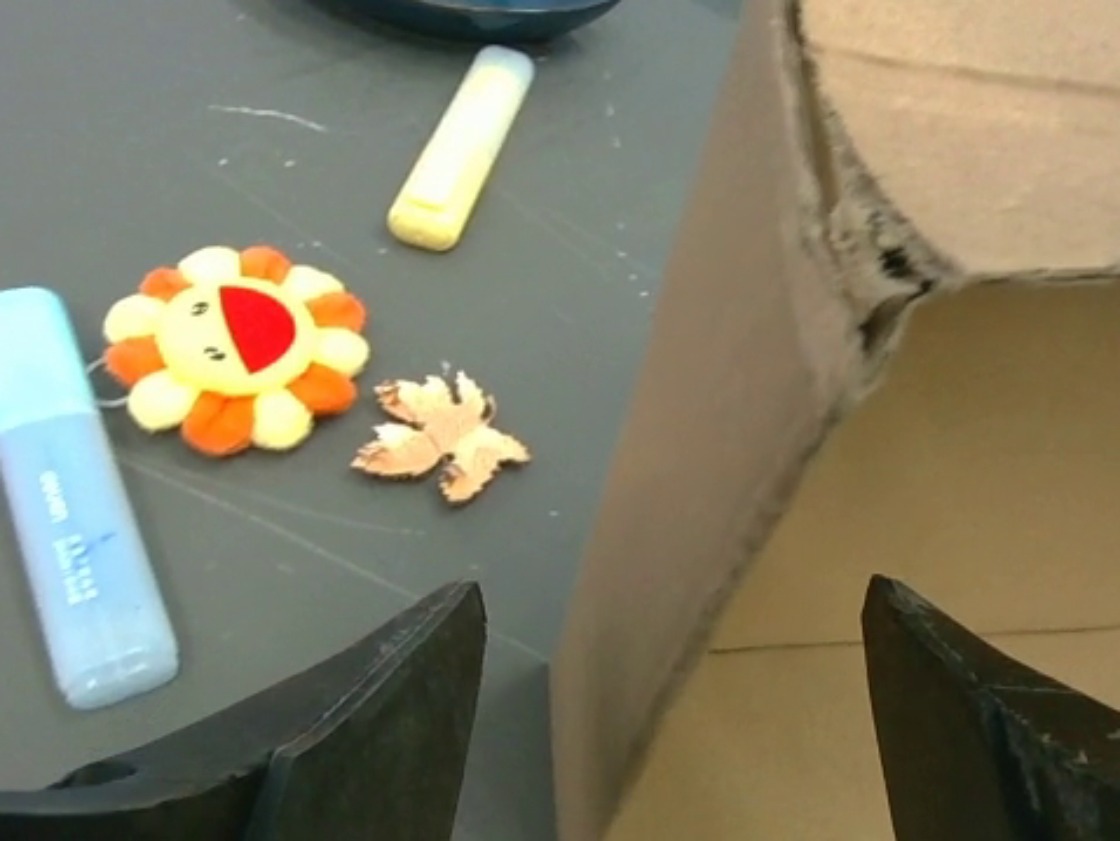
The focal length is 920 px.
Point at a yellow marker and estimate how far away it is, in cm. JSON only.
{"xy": [429, 209], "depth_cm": 30.2}
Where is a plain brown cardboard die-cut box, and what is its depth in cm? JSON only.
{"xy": [996, 261], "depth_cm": 6.0}
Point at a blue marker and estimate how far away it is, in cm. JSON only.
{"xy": [113, 647], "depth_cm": 19.8}
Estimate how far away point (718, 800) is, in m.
0.221
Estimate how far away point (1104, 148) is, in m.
0.085
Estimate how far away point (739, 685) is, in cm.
24.1
